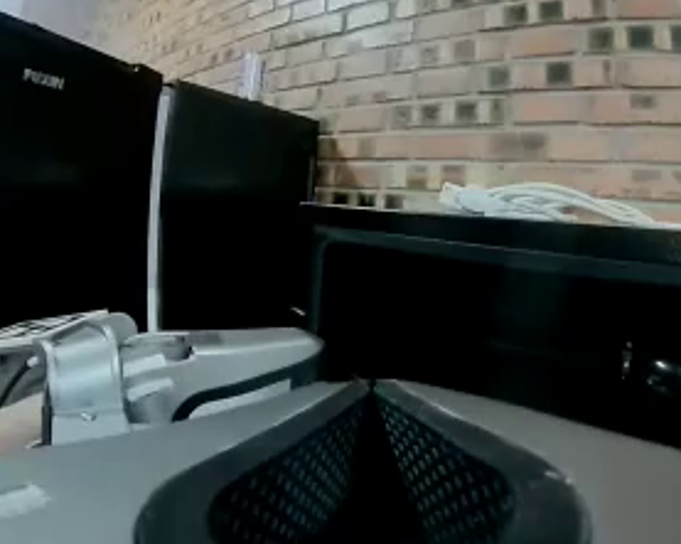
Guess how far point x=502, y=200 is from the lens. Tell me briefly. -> Depth: 399 millimetres.
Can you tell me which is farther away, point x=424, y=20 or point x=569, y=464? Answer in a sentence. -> Point x=424, y=20 is further.
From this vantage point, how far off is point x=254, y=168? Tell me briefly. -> Close to 684 millimetres.
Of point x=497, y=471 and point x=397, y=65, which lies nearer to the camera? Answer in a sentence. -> Point x=497, y=471 is in front.
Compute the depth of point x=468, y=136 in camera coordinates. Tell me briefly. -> Depth: 616 millimetres.
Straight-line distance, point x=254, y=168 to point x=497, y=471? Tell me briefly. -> Roughly 687 millimetres.
